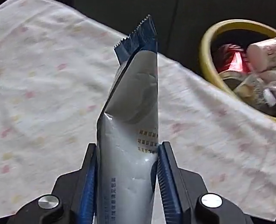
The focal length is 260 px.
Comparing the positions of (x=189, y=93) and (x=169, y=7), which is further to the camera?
(x=169, y=7)

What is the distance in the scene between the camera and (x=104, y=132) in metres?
0.115

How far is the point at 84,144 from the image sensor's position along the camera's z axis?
0.239m

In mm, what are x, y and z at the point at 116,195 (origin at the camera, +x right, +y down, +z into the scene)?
(-9, 35, 107)

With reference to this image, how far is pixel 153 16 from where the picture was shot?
860 mm

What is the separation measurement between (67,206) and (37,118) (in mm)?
185

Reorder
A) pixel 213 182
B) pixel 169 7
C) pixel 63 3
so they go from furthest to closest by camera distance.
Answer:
1. pixel 63 3
2. pixel 169 7
3. pixel 213 182

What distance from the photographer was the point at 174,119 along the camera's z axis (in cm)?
26.5

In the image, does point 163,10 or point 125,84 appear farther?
point 163,10

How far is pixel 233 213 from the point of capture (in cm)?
7.4

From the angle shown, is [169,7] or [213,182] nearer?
[213,182]

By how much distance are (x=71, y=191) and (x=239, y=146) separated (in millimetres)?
209

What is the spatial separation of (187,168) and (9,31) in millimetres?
261

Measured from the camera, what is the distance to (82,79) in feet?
0.917

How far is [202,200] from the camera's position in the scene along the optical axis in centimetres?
8.0

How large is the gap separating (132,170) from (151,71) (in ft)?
0.146

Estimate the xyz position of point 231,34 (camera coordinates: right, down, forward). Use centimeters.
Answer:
(17.6, -14.2, 45.4)

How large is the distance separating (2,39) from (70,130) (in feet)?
0.501

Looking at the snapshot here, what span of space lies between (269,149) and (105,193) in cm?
21.3

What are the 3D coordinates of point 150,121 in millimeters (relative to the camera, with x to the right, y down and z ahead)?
(5, 4, 116)

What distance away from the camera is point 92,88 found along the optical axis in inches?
10.81

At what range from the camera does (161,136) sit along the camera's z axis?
25.3 cm

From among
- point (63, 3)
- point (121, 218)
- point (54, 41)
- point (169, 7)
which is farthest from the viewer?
point (63, 3)
